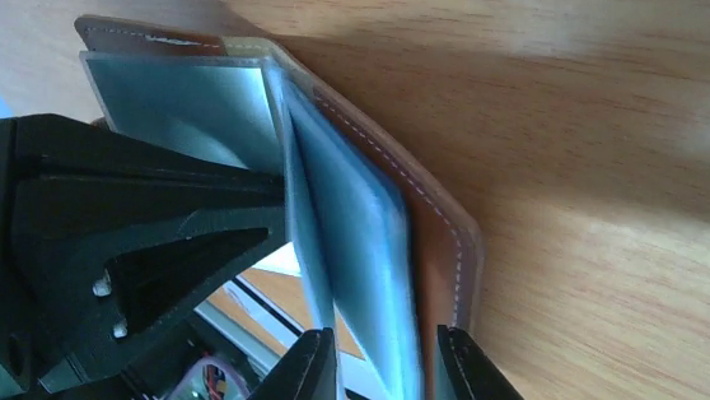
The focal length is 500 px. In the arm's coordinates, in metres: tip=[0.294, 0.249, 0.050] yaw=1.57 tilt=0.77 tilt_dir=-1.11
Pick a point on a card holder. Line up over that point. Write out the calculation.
Card holder: at (443, 241)
Spot straight below the gripper: (479, 252)
Gap right in the image ≈ -0.008 m
Gap up in the image ≈ 0.001 m
Image right, in the arm's axes = (cos(yaw), sin(yaw)) = (cos(1.57), sin(1.57)) = (0.001, 1.000)
Image up, in the arm's axes = (-sin(yaw), cos(yaw)) = (-1.000, 0.001)
Move = gap right × image right + gap up × image up = -0.008 × (0.001, 1.000) + 0.001 × (-1.000, 0.001) = (-0.001, -0.008) m
Target = tip + move = (0.294, 0.249) + (-0.001, -0.008) = (0.293, 0.241) m
Length of the move = √((-0.001)² + (-0.008)²) = 0.008 m
Lined up before moving (within 0.02 m)? 0.008 < 0.02, so yes
